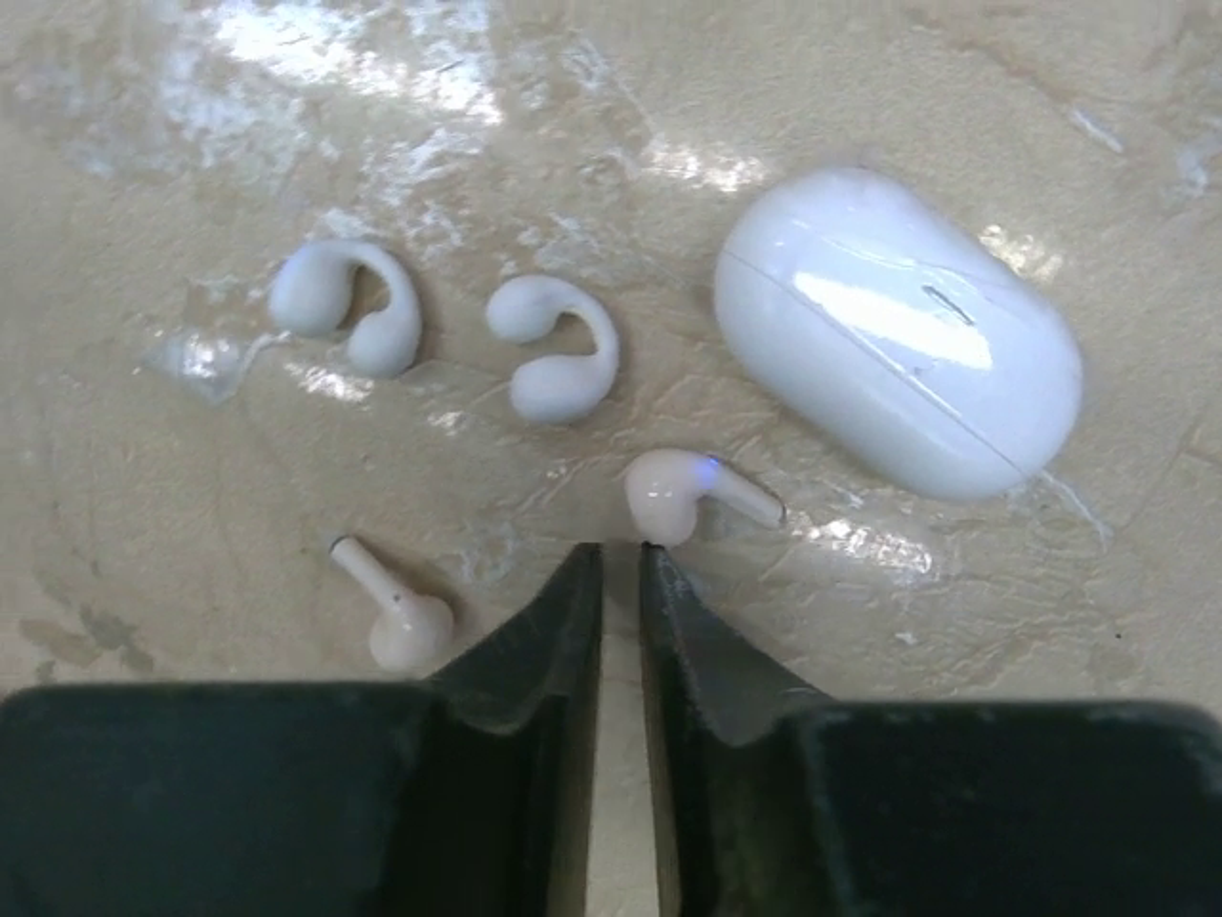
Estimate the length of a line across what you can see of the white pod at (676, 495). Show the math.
Physical size ≈ 2.5 cm
Edges: (629, 504), (752, 482)
Size in pixels = sqrt((752 - 629)^2 + (504 - 482)^2) = 125 px
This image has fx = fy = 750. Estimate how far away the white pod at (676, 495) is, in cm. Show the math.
Depth = focal length * physical size / size in pixels = 750 * 2.5 / 125 = 15.0 cm
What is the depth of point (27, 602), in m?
0.171
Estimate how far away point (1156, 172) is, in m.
0.131
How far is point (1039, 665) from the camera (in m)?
0.156
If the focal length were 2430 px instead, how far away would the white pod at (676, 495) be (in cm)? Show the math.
Depth = focal length * physical size / size in pixels = 2430 * 2.5 / 125 = 48.6 cm
